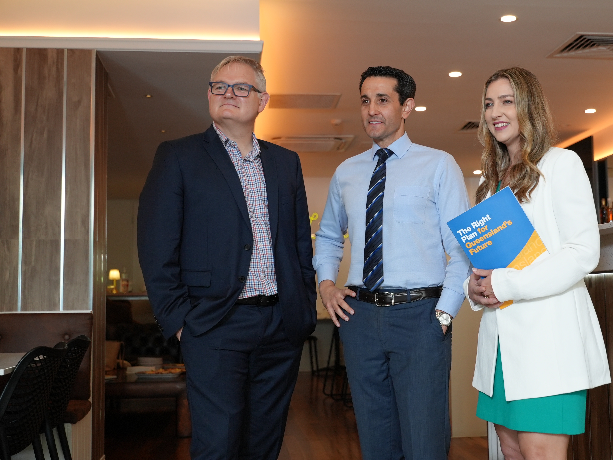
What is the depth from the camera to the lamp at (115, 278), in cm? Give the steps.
Edges: (114, 268), (113, 293)
True size parallel to the image plane: about 27.0 cm
Apparent size = sqrt((114 - 113)^2 + (293 - 268)^2) = 25 px
Focal length: about 870 px
Depth = focal length * true size / apparent size = 870 * 27.0 / 25 = 939.6 cm
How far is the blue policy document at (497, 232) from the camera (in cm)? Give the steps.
Edges: (480, 202), (522, 269)
True size parallel to the image plane: about 22.8 cm
Apparent size = sqrt((522 - 480)^2 + (269 - 202)^2) = 79 px
Depth = focal length * true size / apparent size = 870 * 22.8 / 79 = 251.1 cm
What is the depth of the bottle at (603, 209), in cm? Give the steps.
Edges: (604, 197), (603, 223)
True size parallel to the image plane: about 26.2 cm
Apparent size = sqrt((604 - 603)^2 + (223 - 197)^2) = 26 px
Depth = focal length * true size / apparent size = 870 * 26.2 / 26 = 876.7 cm
